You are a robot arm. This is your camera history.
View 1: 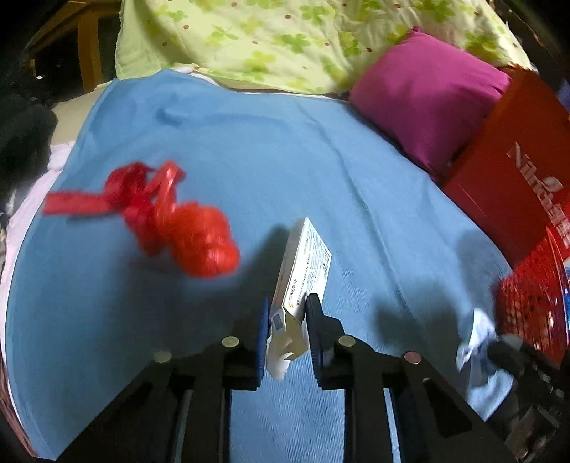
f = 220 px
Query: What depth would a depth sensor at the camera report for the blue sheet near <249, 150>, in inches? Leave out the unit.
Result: 11.6
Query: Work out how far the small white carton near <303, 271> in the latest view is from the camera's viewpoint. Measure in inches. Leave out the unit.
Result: 5.5
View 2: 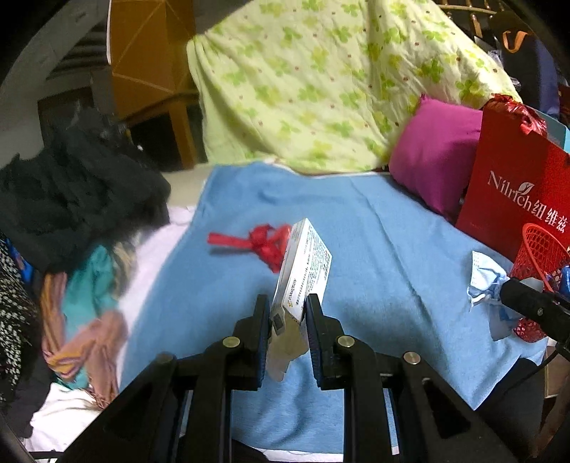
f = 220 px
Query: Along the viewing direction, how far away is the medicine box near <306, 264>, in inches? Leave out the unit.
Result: 5.9
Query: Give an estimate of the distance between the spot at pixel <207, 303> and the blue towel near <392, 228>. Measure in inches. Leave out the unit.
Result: 17.1
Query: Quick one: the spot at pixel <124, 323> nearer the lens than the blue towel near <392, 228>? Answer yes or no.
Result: yes
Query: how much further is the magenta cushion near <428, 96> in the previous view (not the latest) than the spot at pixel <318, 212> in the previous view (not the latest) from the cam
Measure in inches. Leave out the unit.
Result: 1.5
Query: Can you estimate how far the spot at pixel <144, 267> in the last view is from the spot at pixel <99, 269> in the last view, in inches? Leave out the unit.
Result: 5.2
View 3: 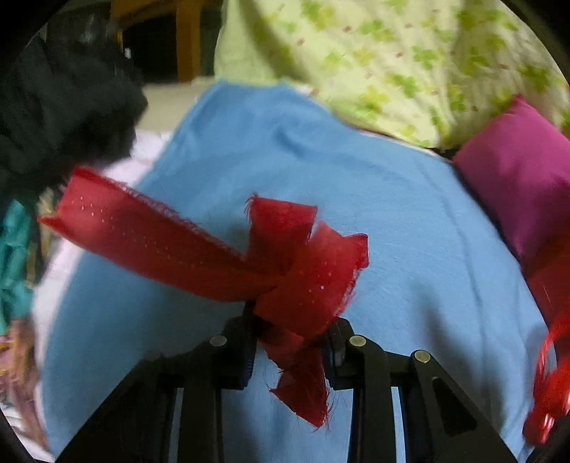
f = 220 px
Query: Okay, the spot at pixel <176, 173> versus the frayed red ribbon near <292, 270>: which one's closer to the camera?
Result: frayed red ribbon near <292, 270>
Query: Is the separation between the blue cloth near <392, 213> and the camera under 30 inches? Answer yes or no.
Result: yes
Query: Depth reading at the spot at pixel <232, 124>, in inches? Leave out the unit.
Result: 14.3
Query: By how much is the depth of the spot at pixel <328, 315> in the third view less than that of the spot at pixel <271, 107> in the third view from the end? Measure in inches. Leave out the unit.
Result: 12.3
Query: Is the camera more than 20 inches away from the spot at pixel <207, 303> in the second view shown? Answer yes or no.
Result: no
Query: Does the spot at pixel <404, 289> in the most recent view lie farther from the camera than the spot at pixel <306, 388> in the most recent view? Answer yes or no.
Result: yes
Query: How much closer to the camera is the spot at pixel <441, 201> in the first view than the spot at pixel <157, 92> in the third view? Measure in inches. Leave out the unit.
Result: 6.0
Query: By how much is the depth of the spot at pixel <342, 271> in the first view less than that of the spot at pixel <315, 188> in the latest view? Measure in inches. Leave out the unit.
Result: 3.8
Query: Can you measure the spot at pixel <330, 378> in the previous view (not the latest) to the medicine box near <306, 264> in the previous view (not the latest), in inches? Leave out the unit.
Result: 3.6
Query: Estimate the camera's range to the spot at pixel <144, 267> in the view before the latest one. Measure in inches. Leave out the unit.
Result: 19.2
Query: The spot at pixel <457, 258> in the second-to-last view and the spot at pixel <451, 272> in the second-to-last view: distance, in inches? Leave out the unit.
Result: 2.3
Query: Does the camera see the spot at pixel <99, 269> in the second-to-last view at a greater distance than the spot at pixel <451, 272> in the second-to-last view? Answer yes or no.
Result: yes
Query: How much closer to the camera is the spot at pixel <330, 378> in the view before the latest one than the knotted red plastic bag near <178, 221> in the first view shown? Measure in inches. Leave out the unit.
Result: 4.1
